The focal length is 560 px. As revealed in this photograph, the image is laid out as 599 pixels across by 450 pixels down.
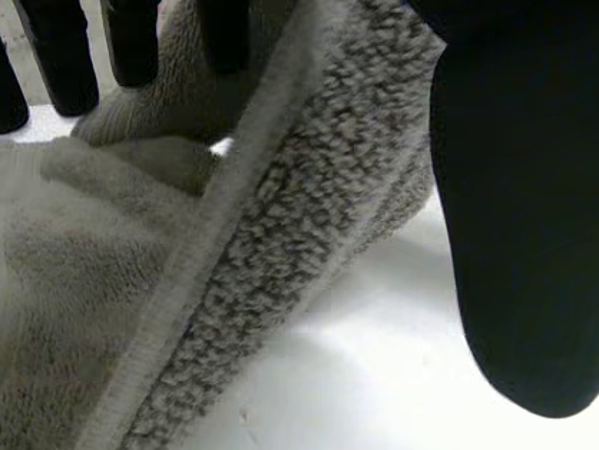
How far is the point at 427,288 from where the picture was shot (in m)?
0.395

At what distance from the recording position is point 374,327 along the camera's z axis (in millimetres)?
349

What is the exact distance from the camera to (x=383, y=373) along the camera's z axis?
0.311 metres

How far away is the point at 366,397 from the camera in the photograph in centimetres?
29.2

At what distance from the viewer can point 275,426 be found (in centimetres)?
26.5

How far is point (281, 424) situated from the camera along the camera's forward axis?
0.874ft

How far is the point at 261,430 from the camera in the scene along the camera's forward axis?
10.25 inches

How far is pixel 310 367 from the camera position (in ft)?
1.005

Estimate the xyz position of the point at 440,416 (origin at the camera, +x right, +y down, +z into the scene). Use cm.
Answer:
(7.2, 9.8, 28.8)

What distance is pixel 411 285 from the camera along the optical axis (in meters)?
0.394
